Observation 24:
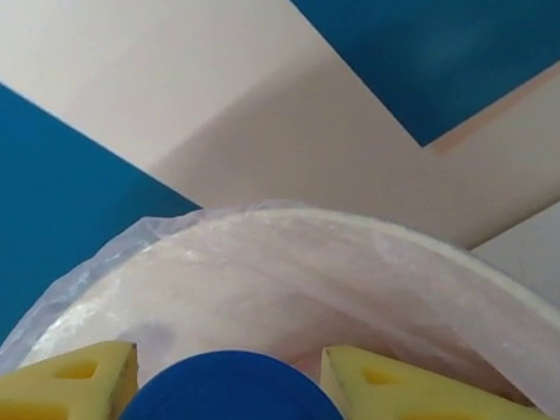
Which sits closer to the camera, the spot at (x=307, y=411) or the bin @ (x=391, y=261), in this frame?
The spot at (x=307, y=411) is the nearer one.
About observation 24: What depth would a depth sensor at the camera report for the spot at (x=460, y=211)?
It's about 43.4 cm away.
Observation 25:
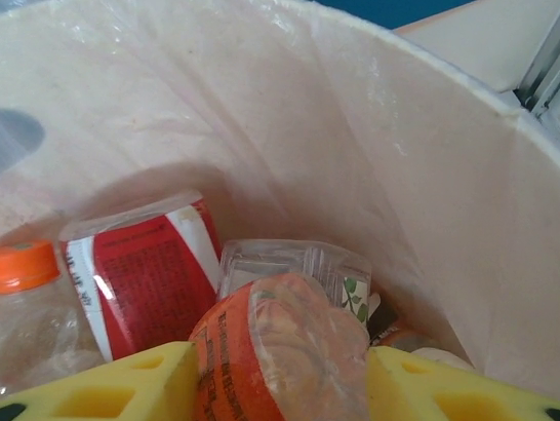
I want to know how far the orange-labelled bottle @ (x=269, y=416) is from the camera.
It's roughly 8.6 cm from the lens.
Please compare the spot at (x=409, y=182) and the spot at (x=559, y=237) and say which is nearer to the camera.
the spot at (x=559, y=237)
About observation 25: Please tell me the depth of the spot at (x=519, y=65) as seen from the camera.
Roughly 41.2 cm.
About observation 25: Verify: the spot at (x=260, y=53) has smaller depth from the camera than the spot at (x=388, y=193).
Yes
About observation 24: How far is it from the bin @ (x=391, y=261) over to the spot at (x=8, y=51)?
About 19.0 cm, straight-line.
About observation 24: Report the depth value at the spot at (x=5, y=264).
The spot at (x=5, y=264) sits about 35.8 cm away.
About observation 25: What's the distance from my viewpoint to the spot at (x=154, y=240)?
16.5 cm, roughly.
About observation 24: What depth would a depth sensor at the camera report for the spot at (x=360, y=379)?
The camera is 8.3 cm from the spot at (x=360, y=379).
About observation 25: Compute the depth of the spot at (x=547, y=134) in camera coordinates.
Estimated at 8.7 cm.
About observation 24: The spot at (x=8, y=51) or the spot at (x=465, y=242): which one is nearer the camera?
It looks like the spot at (x=8, y=51) is nearer.
